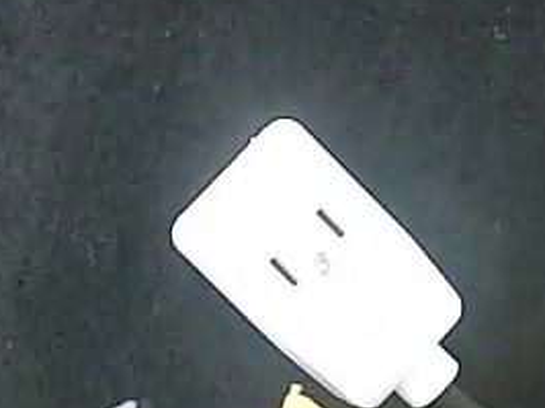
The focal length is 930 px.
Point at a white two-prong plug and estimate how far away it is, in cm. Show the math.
Location: (285, 232)
Edge pixels: (224, 172), (443, 391)
Span in pixels = sqrt((443 - 224)^2 + (391 - 172)^2) = 310 px
True span ≈ 5.4 cm
Distance = focal length * true span / span in pixels = 930 * 5.4 / 310 = 16.2 cm
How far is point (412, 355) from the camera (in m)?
0.161
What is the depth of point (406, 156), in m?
0.184
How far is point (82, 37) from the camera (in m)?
0.187
